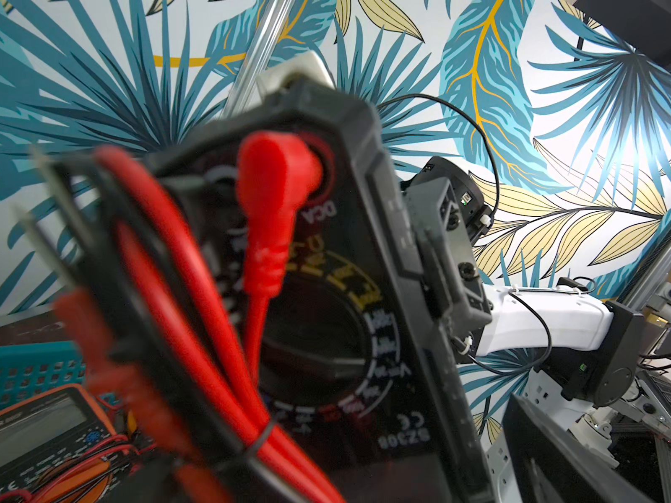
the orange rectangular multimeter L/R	left
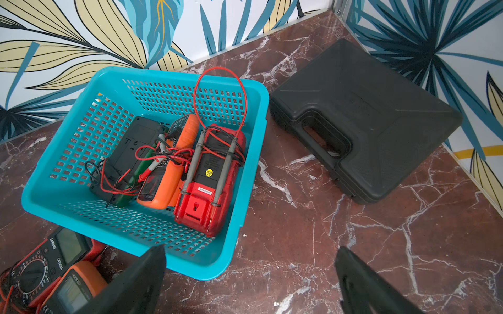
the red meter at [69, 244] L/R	left
